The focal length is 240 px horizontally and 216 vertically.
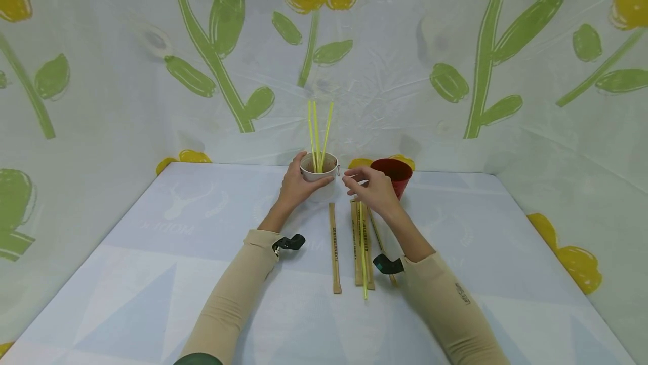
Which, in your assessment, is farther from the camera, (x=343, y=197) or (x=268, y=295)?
(x=343, y=197)

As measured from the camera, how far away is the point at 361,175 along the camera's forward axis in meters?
0.501

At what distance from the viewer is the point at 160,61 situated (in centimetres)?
53.8

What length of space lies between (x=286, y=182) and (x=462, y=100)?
0.487m

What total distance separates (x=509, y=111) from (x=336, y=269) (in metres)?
0.610

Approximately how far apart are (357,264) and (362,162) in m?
0.342

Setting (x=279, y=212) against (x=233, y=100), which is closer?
(x=279, y=212)

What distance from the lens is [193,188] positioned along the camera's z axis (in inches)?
25.51

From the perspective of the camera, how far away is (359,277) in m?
0.469

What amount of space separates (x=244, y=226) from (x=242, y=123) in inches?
11.86

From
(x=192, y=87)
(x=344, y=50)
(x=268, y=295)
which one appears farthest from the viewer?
(x=192, y=87)

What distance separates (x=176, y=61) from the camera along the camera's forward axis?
54.1 cm

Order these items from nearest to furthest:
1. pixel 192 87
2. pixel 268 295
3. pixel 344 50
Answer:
pixel 268 295, pixel 344 50, pixel 192 87

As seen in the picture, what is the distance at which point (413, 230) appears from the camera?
0.403 metres

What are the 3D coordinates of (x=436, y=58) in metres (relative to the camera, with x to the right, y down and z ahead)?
(0.248, -0.306, 0.530)

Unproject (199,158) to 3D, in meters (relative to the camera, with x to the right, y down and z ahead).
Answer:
(-0.383, -0.077, 0.720)

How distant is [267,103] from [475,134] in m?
0.561

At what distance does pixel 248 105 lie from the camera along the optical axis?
0.603m

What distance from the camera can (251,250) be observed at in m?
0.424

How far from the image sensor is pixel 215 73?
1.812 feet

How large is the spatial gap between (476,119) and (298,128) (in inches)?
18.49

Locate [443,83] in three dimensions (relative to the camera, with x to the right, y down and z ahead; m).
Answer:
(0.279, -0.258, 0.563)

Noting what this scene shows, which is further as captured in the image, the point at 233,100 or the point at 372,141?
the point at 372,141
